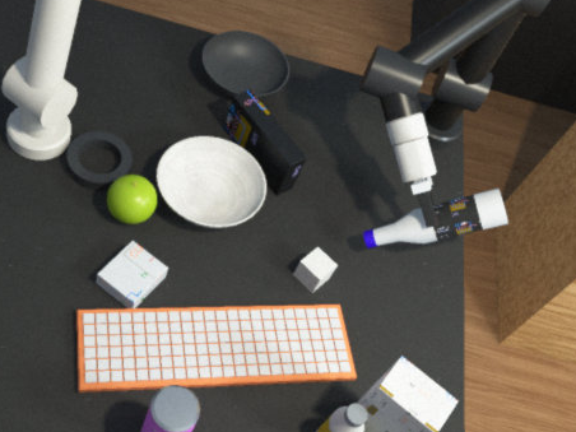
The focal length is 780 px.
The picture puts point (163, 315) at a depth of 1.21 meters.
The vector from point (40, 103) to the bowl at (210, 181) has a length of 0.34 meters.
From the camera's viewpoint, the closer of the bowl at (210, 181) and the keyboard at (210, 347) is the keyboard.
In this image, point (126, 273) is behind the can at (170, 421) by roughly 0.21 meters.
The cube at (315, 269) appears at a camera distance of 1.30 meters.
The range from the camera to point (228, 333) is 1.23 meters.
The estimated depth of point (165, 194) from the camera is 1.32 meters.
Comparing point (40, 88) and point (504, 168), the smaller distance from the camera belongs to point (40, 88).
